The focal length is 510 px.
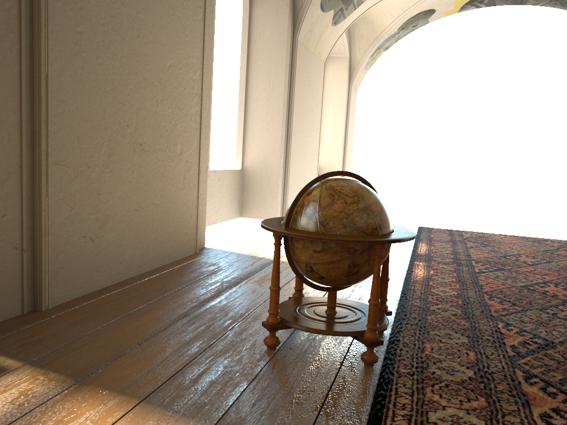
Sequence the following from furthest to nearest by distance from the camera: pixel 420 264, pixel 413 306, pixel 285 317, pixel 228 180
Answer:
pixel 228 180
pixel 420 264
pixel 413 306
pixel 285 317

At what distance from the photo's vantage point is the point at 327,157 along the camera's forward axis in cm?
1922

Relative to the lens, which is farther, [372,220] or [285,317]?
[285,317]

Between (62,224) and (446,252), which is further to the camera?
(446,252)

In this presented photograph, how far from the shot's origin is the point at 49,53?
14.5 ft

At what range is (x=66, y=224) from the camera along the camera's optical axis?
482 cm

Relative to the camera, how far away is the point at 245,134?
38.6ft

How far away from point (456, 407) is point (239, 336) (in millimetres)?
1840

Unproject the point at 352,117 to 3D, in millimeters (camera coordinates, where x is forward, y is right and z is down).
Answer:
(20059, 2732, -3778)

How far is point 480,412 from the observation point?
312cm

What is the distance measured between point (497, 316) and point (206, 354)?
309cm

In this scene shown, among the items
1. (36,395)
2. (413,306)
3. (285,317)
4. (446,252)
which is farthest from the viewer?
(446,252)

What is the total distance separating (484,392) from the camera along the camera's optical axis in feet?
11.2

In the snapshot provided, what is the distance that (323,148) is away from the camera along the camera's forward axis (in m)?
19.2

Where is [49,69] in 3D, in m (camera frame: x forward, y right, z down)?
(4.44, -2.04, -1.24)

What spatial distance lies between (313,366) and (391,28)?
16502 mm

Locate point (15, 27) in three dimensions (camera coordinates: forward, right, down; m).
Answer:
(4.18, -2.20, -1.52)

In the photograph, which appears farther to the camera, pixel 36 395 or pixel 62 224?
pixel 62 224

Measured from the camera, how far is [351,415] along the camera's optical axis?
3.05 metres

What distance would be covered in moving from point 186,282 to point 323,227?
8.59ft

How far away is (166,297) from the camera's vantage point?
524cm

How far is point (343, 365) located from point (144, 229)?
3.33 metres

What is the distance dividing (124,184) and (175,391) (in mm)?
3047
